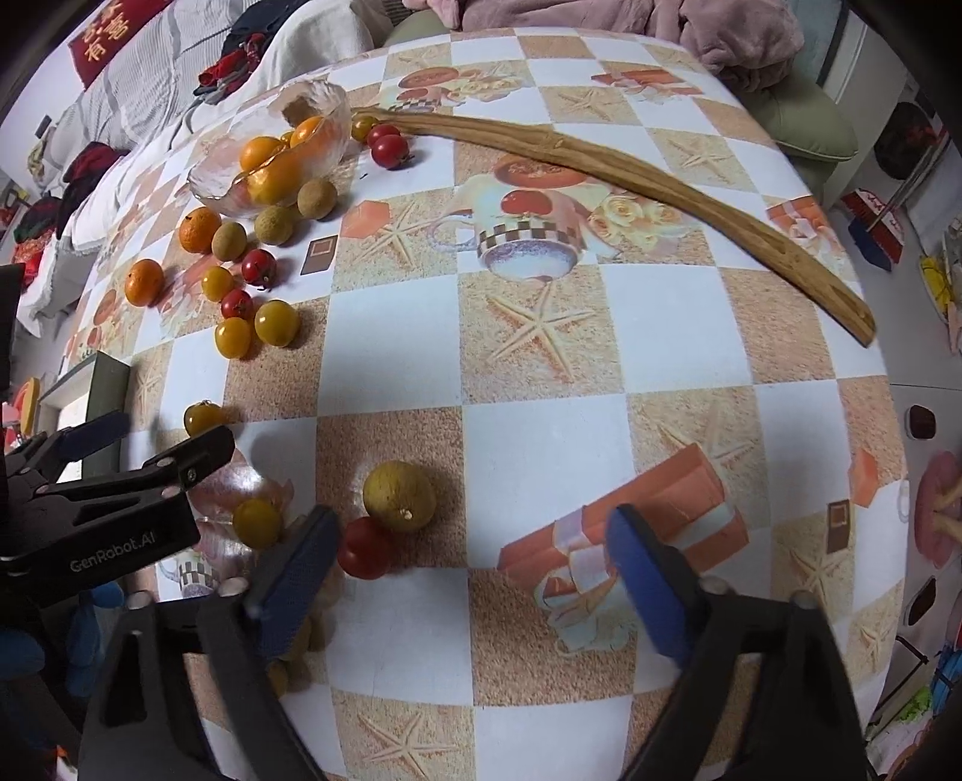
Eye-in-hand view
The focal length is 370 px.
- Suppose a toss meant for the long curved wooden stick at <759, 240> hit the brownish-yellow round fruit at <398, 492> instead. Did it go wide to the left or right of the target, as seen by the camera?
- Left
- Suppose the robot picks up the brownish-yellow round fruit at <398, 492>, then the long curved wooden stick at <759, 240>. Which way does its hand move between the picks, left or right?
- Right
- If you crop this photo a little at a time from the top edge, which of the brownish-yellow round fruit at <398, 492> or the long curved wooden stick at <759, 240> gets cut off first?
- The long curved wooden stick
